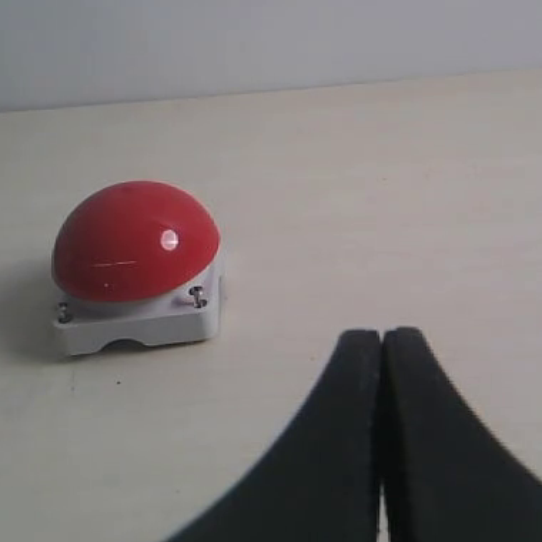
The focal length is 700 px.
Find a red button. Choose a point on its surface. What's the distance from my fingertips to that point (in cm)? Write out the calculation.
Where the fingertips would meet: pixel (383, 383), depth ≈ 12.0 cm
Red button: pixel (137, 243), depth ≈ 36.0 cm
Forward = object depth − fingertip depth = 36.0 − 12.0 = 24.0 cm
Right of the fingertips ≈ -12.2 cm
Down from the fingertips ≈ -0.4 cm
Straight-line distance = √(forward² + right² + down²) = √(24.0² + (-12.2)² + (-0.4)²) = 26.9 cm
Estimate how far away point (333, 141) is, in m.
0.60
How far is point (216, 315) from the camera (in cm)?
40.3
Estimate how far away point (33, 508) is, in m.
0.32
